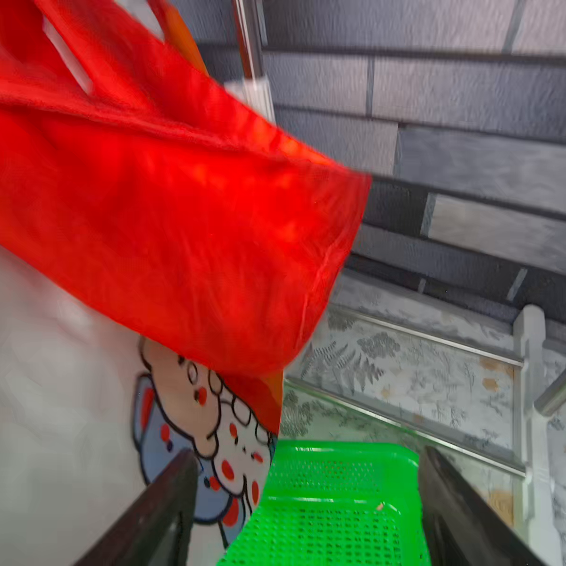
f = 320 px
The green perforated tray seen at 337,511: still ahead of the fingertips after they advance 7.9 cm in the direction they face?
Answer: Yes
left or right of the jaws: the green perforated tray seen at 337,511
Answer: right
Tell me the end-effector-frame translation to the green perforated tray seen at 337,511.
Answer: Right 4.3 cm / down 34.2 cm / forward 18.4 cm
